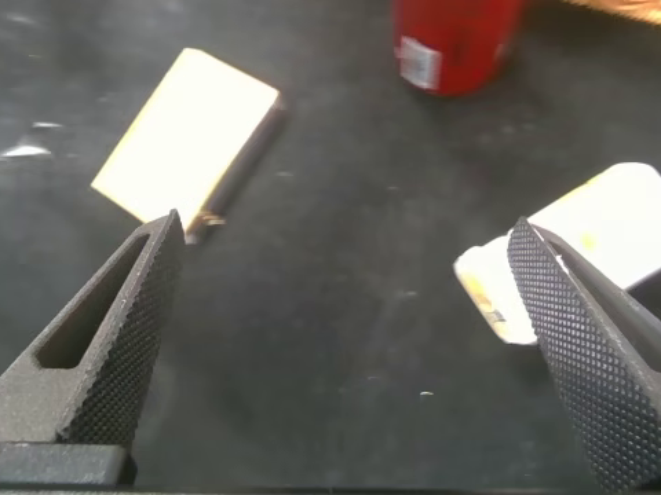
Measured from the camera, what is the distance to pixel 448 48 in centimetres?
20.3

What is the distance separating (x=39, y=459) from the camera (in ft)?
0.201

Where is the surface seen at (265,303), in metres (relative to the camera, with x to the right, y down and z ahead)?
(-0.035, 0.030, 0.237)

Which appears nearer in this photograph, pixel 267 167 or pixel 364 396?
pixel 364 396

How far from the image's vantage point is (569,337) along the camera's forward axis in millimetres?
99

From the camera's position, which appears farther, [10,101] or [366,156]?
[10,101]

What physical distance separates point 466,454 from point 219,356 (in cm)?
13.0

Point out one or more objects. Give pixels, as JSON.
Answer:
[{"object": "carton", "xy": [591, 248]}]

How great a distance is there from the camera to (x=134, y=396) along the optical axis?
0.089 metres

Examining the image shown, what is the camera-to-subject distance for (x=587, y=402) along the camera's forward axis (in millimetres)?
91

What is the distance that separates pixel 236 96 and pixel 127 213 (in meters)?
0.095

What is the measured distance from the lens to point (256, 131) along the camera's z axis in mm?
244

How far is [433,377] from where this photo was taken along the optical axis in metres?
0.215

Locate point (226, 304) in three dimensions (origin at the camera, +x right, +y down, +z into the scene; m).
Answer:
(-0.056, 0.031, 0.240)

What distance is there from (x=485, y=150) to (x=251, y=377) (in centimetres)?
16.7

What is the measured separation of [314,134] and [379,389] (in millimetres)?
140

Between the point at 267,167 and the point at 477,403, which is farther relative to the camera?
the point at 267,167

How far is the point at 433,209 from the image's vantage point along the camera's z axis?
0.755 feet
